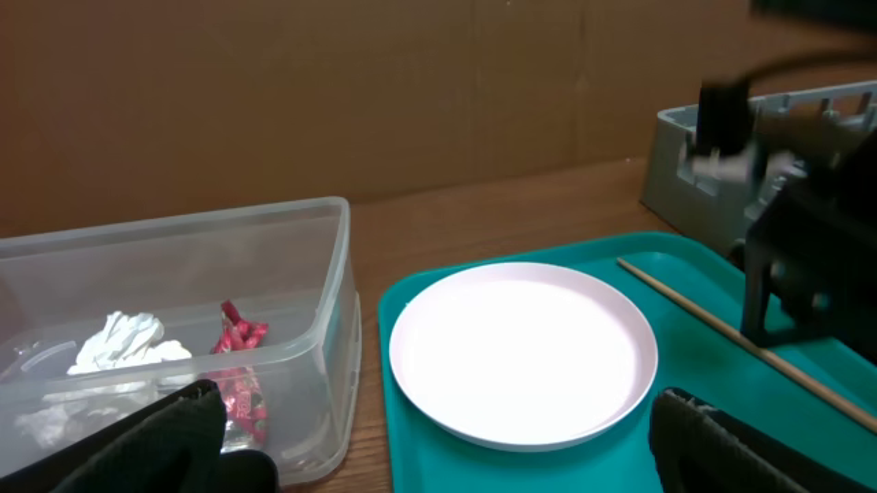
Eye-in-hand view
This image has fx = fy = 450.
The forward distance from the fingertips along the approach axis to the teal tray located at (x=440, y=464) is 110 mm.
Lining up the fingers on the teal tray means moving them 1 mm right and 161 mm down.
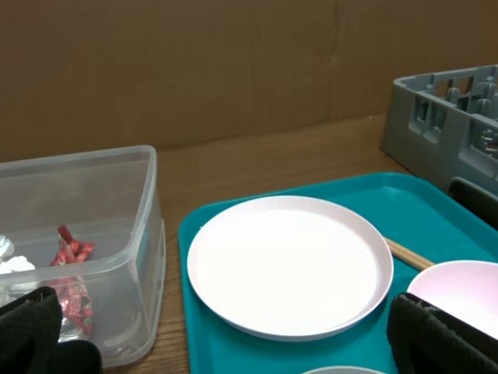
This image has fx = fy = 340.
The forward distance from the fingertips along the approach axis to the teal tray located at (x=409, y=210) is 269 mm.
